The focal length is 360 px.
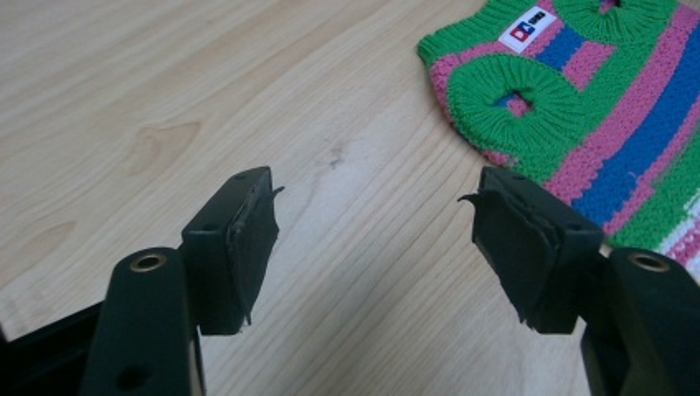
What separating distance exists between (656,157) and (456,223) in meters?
0.095

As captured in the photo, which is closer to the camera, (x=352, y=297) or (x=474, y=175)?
(x=352, y=297)

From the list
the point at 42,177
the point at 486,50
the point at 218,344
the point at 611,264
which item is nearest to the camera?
the point at 611,264

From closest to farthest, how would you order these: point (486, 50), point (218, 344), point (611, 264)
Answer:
1. point (611, 264)
2. point (218, 344)
3. point (486, 50)

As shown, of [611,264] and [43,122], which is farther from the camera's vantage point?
[43,122]

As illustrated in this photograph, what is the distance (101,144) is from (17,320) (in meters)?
0.077

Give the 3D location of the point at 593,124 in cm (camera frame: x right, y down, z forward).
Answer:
(11.2, -3.4, 16.4)

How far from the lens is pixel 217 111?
173 millimetres

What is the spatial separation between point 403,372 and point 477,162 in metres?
0.095

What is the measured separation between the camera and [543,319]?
0.080 meters

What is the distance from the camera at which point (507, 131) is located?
0.529 ft

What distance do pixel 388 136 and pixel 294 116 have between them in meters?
0.046

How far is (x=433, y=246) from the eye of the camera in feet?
0.476

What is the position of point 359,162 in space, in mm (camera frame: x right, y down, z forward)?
(4, -16, 162)

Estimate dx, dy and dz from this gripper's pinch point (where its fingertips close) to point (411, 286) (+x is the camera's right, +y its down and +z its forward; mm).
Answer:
(14, 26, 24)

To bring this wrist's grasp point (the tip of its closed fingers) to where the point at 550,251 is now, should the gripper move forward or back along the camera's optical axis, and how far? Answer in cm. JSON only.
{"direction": "back", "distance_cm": 3.9}

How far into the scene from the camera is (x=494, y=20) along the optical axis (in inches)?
7.75

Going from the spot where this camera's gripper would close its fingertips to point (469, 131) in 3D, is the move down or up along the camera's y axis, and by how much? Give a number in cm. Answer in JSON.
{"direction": "up", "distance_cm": 3.8}

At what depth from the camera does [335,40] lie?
19.6 cm

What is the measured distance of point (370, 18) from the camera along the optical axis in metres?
0.205

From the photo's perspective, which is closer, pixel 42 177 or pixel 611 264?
pixel 611 264

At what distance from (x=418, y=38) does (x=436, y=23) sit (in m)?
0.017

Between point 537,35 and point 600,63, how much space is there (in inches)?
1.36

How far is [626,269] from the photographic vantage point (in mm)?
67

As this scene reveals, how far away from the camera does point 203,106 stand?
6.84 inches

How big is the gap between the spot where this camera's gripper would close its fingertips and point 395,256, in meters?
0.034

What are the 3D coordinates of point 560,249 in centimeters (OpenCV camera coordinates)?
(4.3, 1.1, 7.3)
